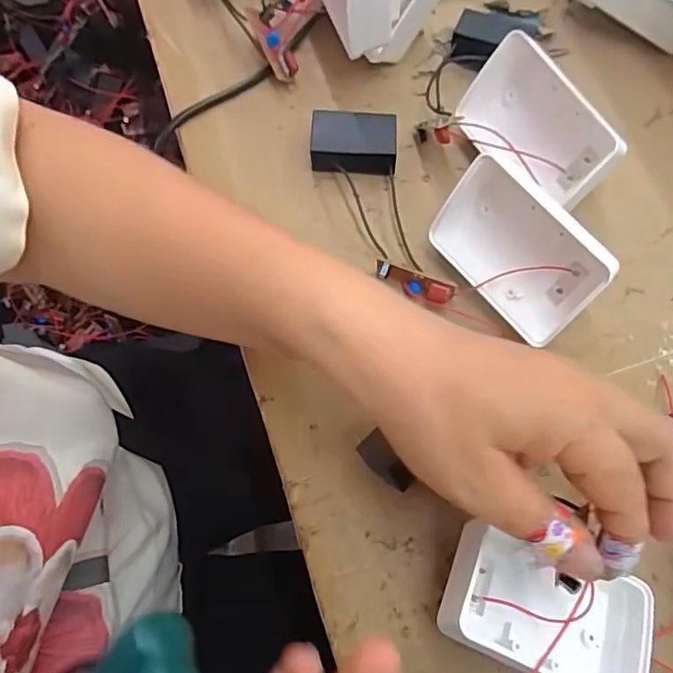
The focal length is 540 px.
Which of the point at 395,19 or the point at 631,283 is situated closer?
the point at 631,283

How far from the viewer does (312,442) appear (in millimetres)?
272

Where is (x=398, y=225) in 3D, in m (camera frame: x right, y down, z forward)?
(0.040, -0.062, 0.320)

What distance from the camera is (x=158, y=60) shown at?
0.373 metres

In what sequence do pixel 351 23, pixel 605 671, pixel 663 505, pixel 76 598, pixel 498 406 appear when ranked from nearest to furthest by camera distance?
pixel 498 406, pixel 663 505, pixel 605 671, pixel 76 598, pixel 351 23

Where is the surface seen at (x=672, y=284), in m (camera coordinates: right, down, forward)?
(0.196, -0.028, 0.295)

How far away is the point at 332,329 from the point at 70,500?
155 mm

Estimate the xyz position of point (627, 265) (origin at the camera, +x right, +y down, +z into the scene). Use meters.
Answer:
(0.171, -0.039, 0.301)

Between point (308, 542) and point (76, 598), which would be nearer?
point (308, 542)

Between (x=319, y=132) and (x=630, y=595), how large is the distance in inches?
11.50

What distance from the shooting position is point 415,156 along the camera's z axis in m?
0.338

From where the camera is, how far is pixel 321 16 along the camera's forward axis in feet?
1.203

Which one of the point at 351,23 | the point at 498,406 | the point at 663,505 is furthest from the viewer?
the point at 351,23

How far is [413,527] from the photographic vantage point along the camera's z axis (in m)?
0.252

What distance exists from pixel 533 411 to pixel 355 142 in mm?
210

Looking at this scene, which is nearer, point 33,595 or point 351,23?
point 33,595

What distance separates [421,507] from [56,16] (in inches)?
31.44

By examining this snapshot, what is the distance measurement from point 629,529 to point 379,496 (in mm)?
121

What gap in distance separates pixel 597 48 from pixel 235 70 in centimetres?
23.5

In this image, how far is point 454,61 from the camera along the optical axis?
0.355 metres

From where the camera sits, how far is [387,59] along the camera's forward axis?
1.189 feet

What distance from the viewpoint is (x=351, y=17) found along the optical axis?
315mm

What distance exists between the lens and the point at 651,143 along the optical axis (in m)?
0.335
